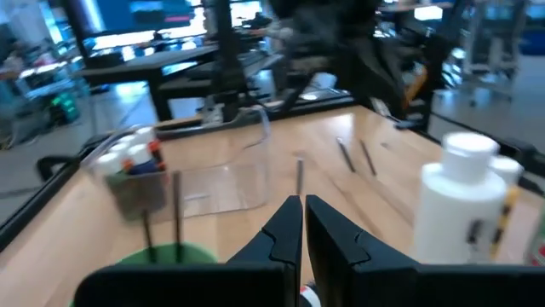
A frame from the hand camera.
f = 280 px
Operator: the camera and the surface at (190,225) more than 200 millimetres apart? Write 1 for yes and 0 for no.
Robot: 1
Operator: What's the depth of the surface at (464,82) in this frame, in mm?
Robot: 3373
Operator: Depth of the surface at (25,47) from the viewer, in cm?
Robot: 401.0
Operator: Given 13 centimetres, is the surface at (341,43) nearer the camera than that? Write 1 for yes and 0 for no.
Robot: 0
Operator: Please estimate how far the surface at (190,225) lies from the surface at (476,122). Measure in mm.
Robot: 3155
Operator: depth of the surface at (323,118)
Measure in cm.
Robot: 73.3
